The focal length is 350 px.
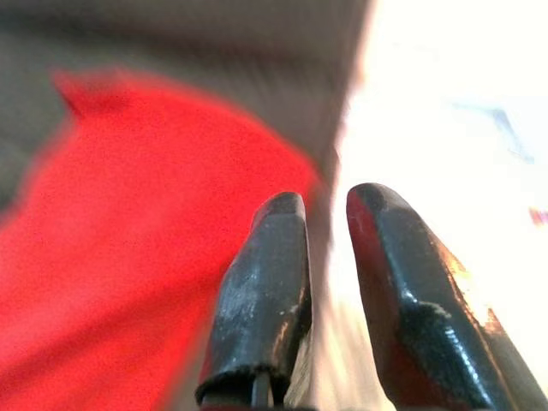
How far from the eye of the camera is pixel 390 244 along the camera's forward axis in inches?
2.52

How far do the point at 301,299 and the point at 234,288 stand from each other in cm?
1.2

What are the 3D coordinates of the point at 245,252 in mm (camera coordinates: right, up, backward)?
(-5, -10, -66)

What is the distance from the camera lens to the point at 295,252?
6.4 cm

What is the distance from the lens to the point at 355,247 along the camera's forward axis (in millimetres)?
80

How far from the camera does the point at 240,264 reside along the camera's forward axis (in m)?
0.064

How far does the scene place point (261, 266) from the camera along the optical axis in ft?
0.202

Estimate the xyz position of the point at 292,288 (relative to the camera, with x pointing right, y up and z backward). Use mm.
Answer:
(3, -15, -57)

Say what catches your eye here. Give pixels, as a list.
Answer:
- pillow (136,231)

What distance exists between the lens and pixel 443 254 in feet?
0.199

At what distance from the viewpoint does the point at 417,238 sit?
0.204ft

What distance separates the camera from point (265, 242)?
66 mm
